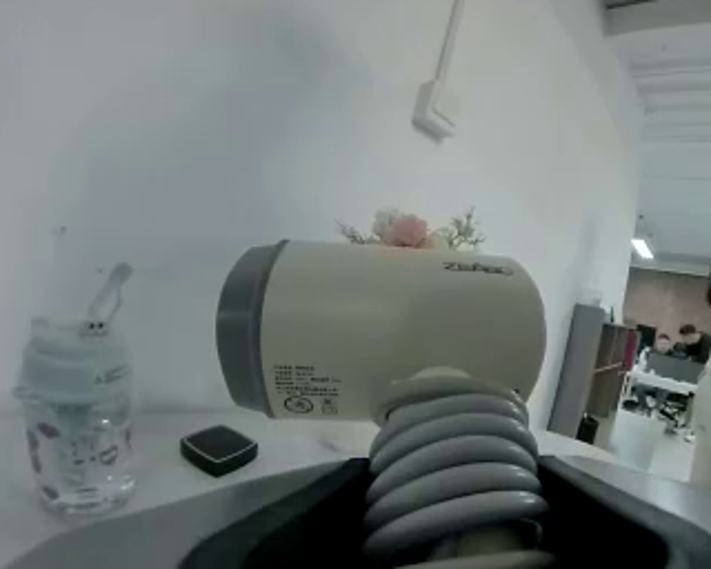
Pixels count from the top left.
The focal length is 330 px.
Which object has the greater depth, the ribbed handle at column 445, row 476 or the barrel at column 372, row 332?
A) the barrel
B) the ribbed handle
A
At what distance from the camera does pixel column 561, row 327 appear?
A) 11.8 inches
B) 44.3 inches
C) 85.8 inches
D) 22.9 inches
B
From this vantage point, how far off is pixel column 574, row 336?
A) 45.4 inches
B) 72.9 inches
A
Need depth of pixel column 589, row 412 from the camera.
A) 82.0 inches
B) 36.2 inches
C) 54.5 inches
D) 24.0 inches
C
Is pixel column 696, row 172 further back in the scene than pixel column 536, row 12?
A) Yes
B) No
A
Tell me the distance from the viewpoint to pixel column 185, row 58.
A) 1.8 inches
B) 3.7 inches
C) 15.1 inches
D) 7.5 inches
C
